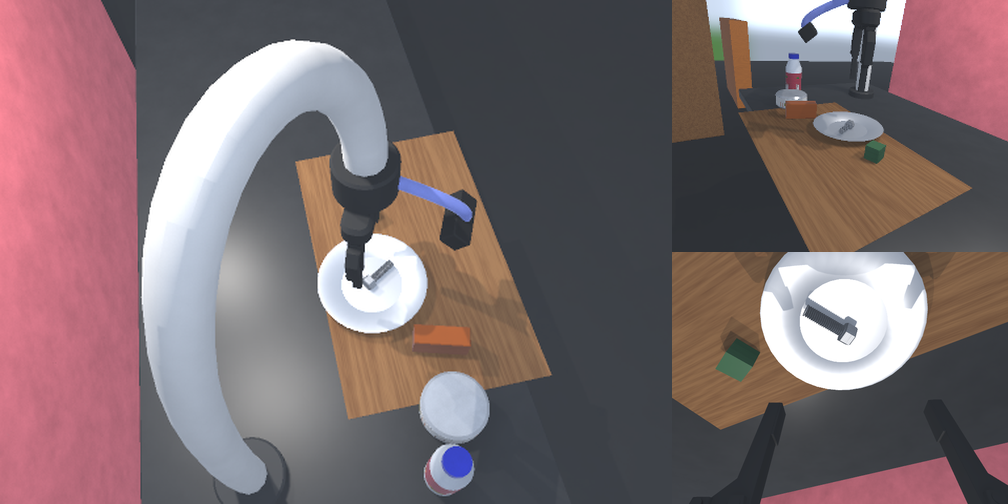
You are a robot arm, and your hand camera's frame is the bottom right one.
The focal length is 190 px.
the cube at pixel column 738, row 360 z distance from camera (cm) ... 19
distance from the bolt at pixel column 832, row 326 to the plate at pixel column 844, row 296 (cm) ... 3
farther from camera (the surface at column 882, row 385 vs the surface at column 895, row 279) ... surface at column 882, row 385
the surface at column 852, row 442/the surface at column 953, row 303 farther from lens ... surface at column 852, row 442
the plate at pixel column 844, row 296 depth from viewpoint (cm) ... 18
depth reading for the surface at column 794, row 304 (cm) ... 18
